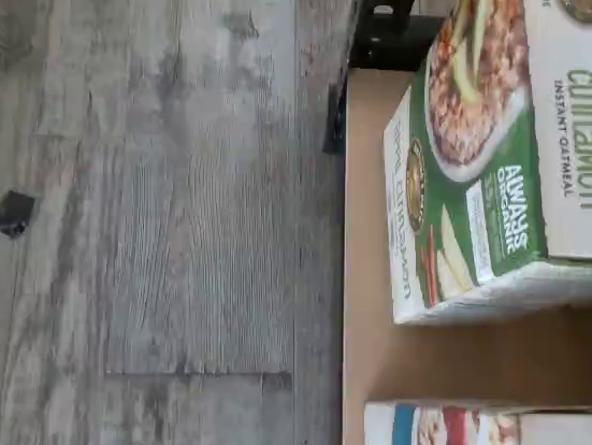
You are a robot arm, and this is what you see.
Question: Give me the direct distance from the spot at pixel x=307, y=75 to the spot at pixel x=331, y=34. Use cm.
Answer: The distance is about 4.0 cm.

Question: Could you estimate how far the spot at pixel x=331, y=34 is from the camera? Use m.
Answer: The camera is 0.515 m from the spot at pixel x=331, y=34.

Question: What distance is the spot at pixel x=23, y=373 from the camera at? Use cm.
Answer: I'd say 45.5 cm.

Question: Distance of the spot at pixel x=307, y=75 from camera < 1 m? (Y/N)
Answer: Y

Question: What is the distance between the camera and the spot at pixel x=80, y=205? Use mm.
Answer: Around 479 mm.

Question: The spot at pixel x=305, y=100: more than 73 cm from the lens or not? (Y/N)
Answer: N

